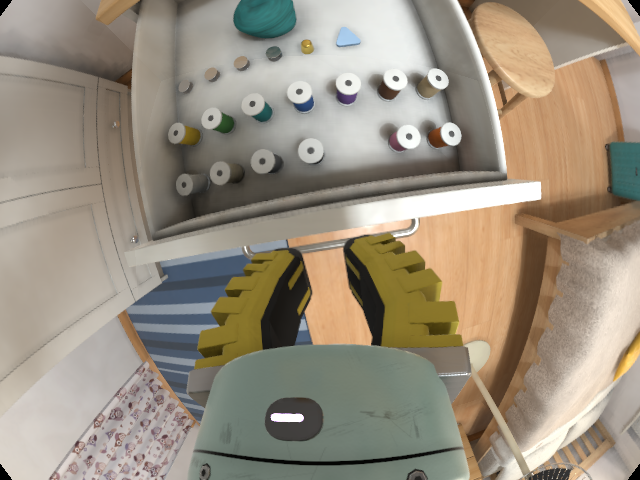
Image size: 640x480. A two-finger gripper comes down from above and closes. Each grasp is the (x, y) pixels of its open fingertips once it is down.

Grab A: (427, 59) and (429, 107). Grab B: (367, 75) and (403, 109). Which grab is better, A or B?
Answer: B

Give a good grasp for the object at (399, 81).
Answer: [[372, 78], [407, 99]]

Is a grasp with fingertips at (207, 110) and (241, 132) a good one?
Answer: Yes

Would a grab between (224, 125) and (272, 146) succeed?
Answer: No

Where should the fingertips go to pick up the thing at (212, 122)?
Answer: [[214, 139], [230, 106]]

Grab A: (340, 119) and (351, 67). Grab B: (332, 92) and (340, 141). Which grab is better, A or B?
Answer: A

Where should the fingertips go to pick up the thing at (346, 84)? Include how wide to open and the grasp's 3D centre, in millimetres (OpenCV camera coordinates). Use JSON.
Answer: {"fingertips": [[327, 89], [367, 96]], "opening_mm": 48, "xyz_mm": [33, -178, 244]}

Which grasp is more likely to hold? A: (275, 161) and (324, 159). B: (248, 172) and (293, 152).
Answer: B

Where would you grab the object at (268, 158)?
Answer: [[247, 162], [294, 163]]

